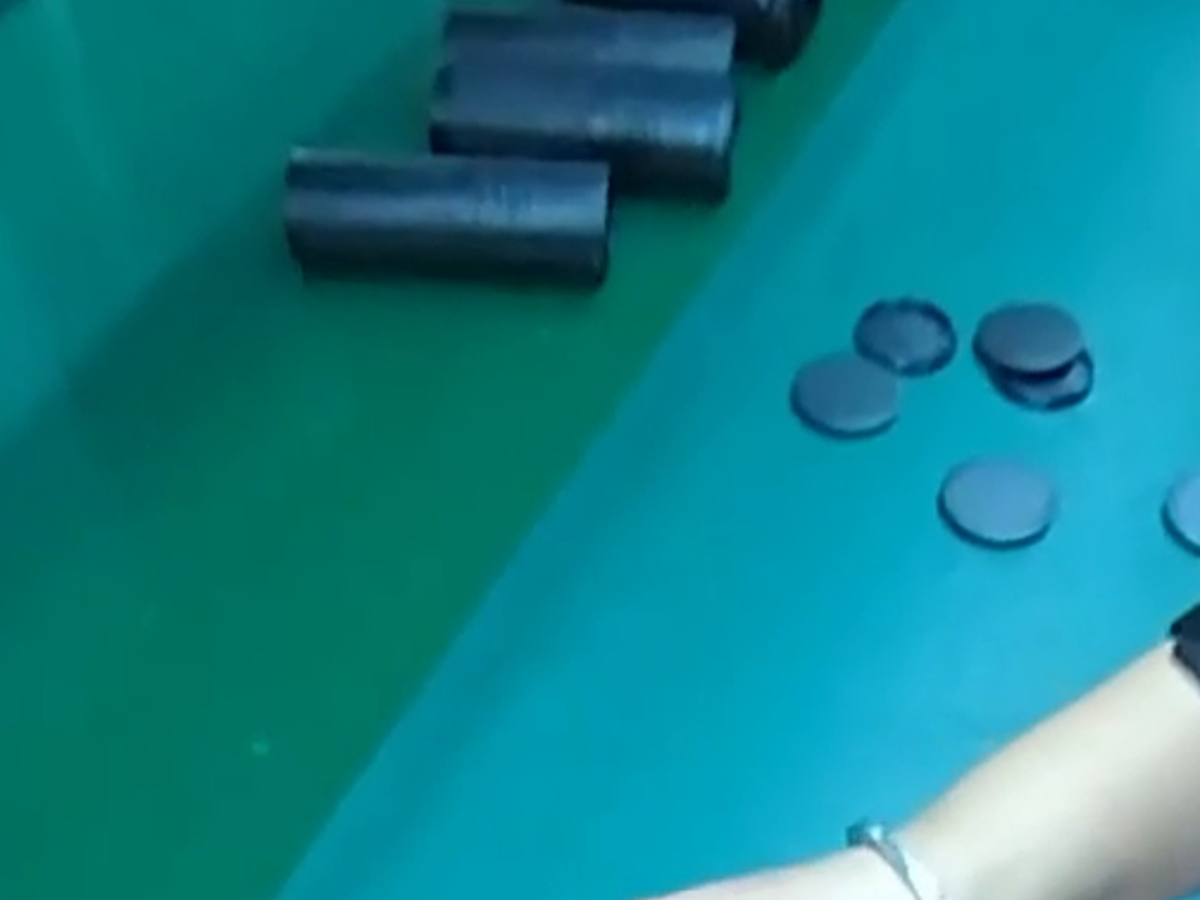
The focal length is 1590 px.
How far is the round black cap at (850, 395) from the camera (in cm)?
75.8
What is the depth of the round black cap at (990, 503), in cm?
72.8
